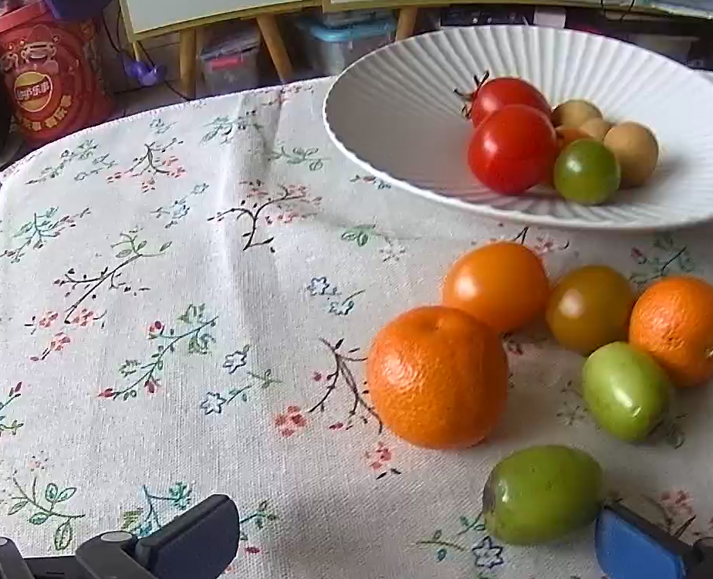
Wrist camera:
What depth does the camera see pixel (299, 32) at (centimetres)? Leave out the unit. 117.4
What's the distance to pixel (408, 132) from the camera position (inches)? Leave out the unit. 10.6
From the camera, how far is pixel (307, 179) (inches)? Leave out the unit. 11.4
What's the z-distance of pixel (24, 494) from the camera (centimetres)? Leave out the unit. 16.9
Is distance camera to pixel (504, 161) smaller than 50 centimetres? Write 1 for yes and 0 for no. 1
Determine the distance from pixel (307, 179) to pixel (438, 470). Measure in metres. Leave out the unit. 0.175
